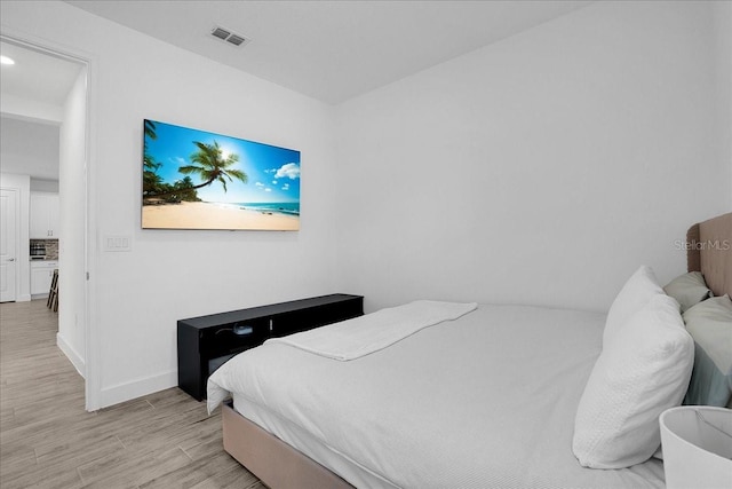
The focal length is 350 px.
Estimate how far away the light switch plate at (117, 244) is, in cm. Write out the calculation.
Edges: (104, 243), (130, 243)
True size ≈ 18.6 cm
Size in pixels = 130 - 104 = 26 px
Depth = focal length * true size / size in pixels = 350 * 18.6 / 26 = 250.4 cm
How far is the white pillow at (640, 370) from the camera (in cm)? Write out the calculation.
Edges: (664, 294), (597, 469)
True size ≈ 41.6 cm
Size in pixels = sqrt((664 - 597)^2 + (469 - 294)^2) = 187 px
Depth = focal length * true size / size in pixels = 350 * 41.6 / 187 = 77.9 cm
